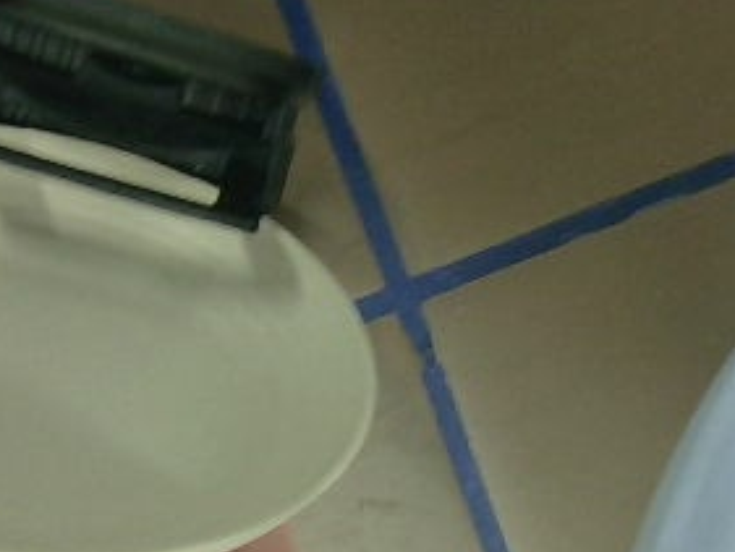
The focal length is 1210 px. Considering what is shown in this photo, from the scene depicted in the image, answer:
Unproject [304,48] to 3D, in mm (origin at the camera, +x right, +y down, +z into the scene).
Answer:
(-22, -82, 457)

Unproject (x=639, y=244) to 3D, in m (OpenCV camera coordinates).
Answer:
(0.109, -0.013, 0.481)

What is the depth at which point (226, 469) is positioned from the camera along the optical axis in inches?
13.73

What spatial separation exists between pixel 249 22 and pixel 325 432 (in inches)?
6.56

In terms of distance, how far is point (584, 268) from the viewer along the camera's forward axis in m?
0.481

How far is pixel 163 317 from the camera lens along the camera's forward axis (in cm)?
41.2

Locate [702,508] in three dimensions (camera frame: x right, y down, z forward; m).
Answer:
(0.044, 0.031, 0.156)

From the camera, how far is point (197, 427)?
36.9 centimetres

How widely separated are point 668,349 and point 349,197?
144mm

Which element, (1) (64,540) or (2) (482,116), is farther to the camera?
(2) (482,116)

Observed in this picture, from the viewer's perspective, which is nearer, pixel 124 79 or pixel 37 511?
pixel 37 511

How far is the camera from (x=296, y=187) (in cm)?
46.5

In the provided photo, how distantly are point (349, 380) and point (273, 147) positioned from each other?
0.320ft

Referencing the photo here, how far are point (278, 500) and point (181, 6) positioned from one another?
0.662ft

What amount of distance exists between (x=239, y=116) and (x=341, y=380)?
0.103 m

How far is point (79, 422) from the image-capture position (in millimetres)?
357

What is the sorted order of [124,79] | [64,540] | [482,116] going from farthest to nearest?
[482,116] → [124,79] → [64,540]

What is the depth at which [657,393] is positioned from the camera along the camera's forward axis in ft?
1.613

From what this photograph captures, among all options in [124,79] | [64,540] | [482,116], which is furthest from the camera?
[482,116]

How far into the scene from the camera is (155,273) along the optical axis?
0.429 meters

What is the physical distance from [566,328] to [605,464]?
0.201 feet

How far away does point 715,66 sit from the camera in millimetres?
474

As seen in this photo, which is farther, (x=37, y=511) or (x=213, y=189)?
(x=213, y=189)
